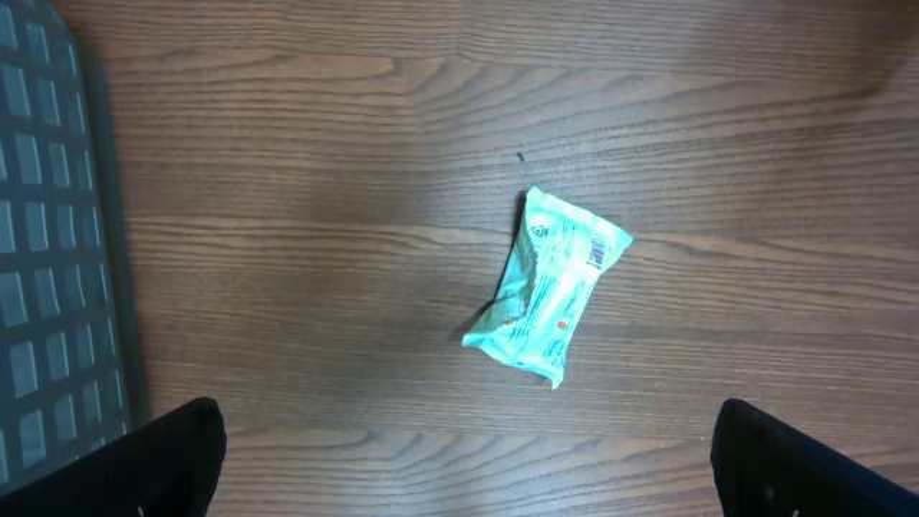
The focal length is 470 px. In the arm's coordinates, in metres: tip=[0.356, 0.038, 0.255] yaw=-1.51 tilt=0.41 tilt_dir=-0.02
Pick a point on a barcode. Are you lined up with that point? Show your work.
Barcode: pixel (598, 244)
Going straight down, the gripper lands at: (448, 286)
Gap right in the image ≈ 0.105 m
Gap up in the image ≈ 0.033 m
Image right, in the arm's axes = (cos(yaw), sin(yaw)) = (cos(-1.51), sin(-1.51)) = (0.061, -0.998)
Image up, in the arm's axes = (-sin(yaw), cos(yaw)) = (0.998, 0.061)
Move = gap right * image right + gap up * image up = 0.105 * (0.061, -0.998) + 0.033 * (0.998, 0.061) = (0.039, -0.103) m
Target = tip + move = (0.356, 0.038) + (0.039, -0.103) = (0.395, -0.065) m
Length of the move = sqrt(0.039^2 + (-0.103)^2) = 0.110 m
Lined up (within 0.02 m)? 0.110 >= 0.02, so no
